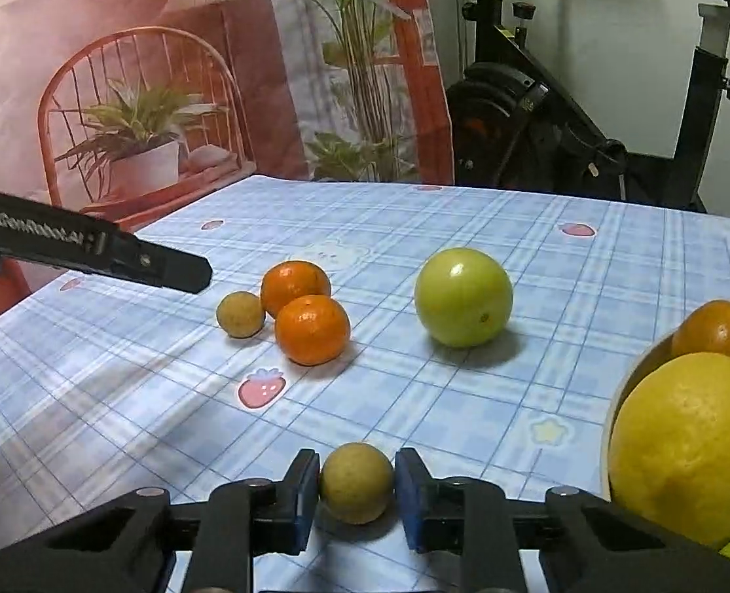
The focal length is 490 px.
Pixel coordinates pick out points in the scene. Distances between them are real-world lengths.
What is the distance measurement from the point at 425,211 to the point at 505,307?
0.677 feet

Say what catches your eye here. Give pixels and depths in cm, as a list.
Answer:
- small brown round fruit (356, 482): 11.7 cm
- checked tablecloth (586, 274): 26.5 cm

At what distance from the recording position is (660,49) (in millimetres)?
889

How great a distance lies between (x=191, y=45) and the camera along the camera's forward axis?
796 mm

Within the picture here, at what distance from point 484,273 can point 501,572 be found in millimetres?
157

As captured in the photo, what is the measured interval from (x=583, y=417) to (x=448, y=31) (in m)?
1.31

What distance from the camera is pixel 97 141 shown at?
766 mm

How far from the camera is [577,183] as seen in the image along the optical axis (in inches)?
34.00

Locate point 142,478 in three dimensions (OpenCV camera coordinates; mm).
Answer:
(-89, 71, 171)

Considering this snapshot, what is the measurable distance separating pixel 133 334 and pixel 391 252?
178 mm

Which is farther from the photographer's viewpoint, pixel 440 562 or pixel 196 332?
pixel 196 332

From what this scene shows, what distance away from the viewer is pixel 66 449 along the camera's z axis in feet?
0.63

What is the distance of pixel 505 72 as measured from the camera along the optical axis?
3.435 feet

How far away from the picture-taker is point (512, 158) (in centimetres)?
112.2

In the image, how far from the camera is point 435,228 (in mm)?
360

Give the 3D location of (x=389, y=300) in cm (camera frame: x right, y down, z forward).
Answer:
(1.4, 0.2, 27.1)

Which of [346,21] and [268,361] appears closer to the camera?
[268,361]

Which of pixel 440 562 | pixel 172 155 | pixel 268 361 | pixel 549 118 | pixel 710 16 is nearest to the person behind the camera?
pixel 440 562
